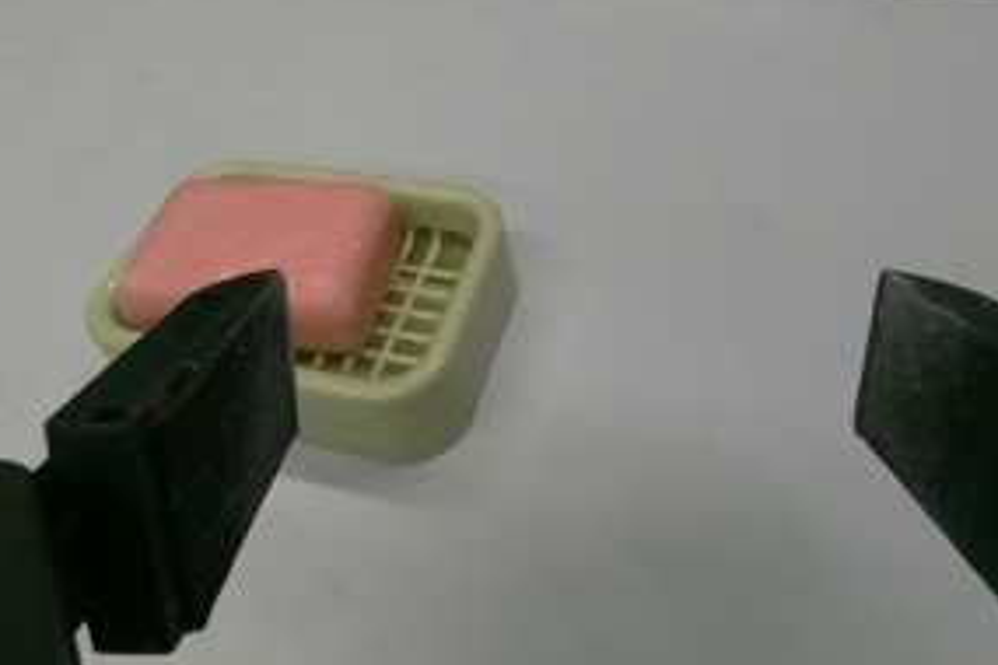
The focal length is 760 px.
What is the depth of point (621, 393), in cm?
23.2
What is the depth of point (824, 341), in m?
0.24
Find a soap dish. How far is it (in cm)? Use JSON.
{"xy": [386, 397], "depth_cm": 20.3}
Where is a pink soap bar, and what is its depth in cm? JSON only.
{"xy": [316, 229], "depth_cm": 22.9}
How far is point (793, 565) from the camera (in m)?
0.20
